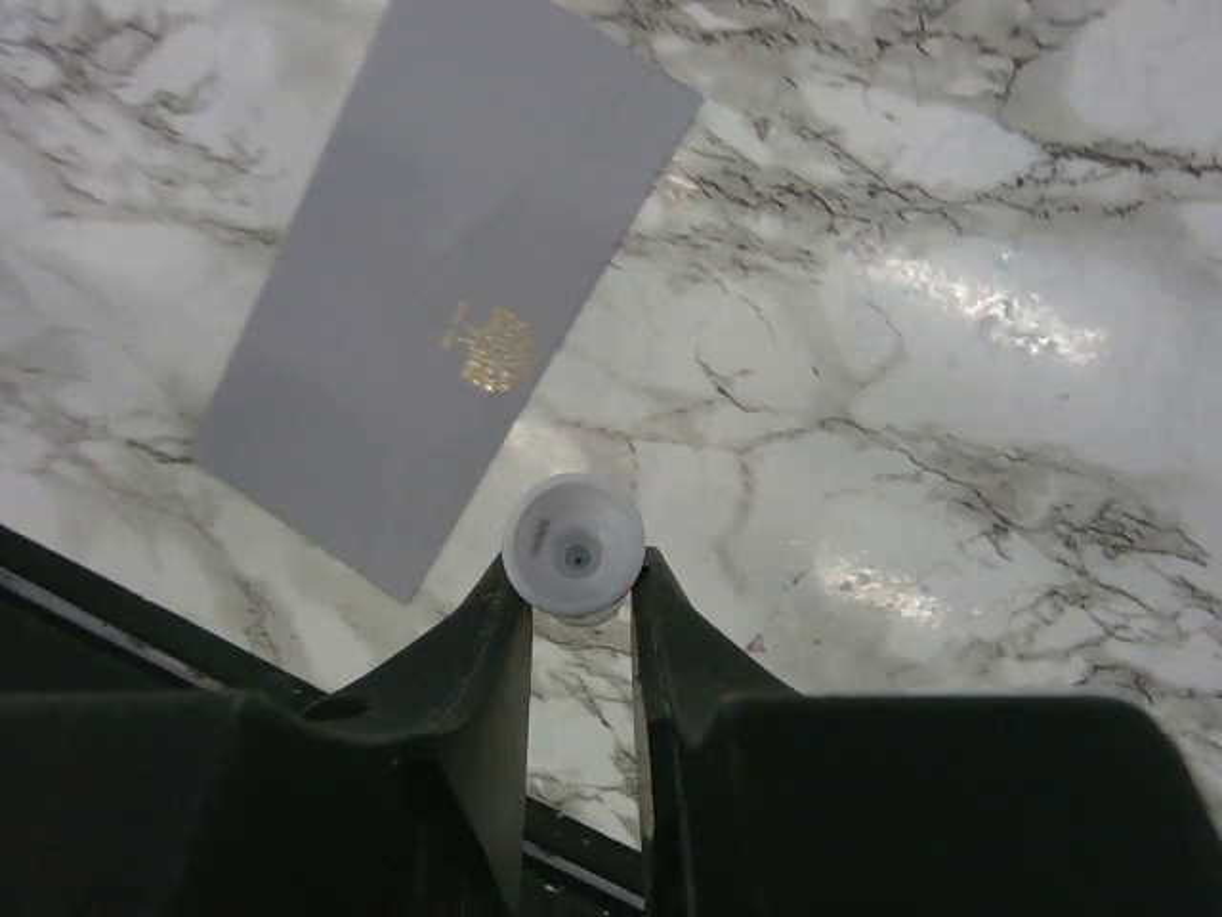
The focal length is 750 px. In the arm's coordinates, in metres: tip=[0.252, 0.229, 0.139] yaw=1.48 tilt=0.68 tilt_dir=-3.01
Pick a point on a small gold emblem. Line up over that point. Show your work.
Small gold emblem: pixel (499, 363)
Where the gripper would land: (659, 442)
Gap right in the image ≈ -0.059 m
Gap up in the image ≈ 0.028 m
Image right, in the arm's axes = (cos(yaw), sin(yaw)) = (cos(1.48), sin(1.48)) = (0.091, 0.996)
Image up, in the arm's axes = (-sin(yaw), cos(yaw)) = (-0.996, 0.091)
Move = gap right · image right + gap up · image up = -0.059 · (0.091, 0.996) + 0.028 · (-0.996, 0.091) = (-0.033, -0.056) m
Target = tip + move = (0.252, 0.229) + (-0.033, -0.056) = (0.219, 0.173) m
Distance to move = √((-0.033)² + (-0.056)²) = 0.065 m
Lined up before the move (within 0.02 m)? 0.065 ≥ 0.02, so no
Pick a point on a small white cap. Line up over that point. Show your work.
Small white cap: pixel (575, 530)
Where the gripper would land: (659, 442)
Gap right in the image ≈ 0.007 m, ignoring height (the point only appears left of the landing spot because of the viewpoint)
Gap up in the image ≈ 0.019 m, ignoring height (the point only appears below the landing spot because of the viewpoint)
Image right, in the arm's axes = (cos(yaw), sin(yaw)) = (cos(1.48), sin(1.48)) = (0.091, 0.996)
Image up, in the arm's axes = (-sin(yaw), cos(yaw)) = (-0.996, 0.091)
Move = gap right · image right + gap up · image up = 0.007 · (0.091, 0.996) + 0.019 · (-0.996, 0.091) = (-0.018, 0.009) m
Target = tip + move = (0.252, 0.229) + (-0.018, 0.009) = (0.234, 0.238) m
Distance to move = √((-0.018)² + 0.009²) = 0.02012 m
Lined up before the move (within 0.02 m)? 0.02012 ≥ 0.02, so no
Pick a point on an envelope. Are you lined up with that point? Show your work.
Envelope: pixel (499, 148)
Where the gripper would land: (659, 442)
Gap right in the image ≈ -0.057 m
Gap up in the image ≈ 0.102 m
Image right, in the arm's axes = (cos(yaw), sin(yaw)) = (cos(1.48), sin(1.48)) = (0.091, 0.996)
Image up, in the arm's axes = (-sin(yaw), cos(yaw)) = (-0.996, 0.091)
Move = gap right · image right + gap up · image up = -0.057 · (0.091, 0.996) + 0.102 · (-0.996, 0.091) = (-0.107, -0.047) m
Target = tip + move = (0.252, 0.229) + (-0.107, -0.047) = (0.145, 0.182) m
Distance to move = √((-0.107)² + (-0.047)²) = 0.117 m
Lined up (within 0.02 m)? 0.117 ≥ 0.02, so no
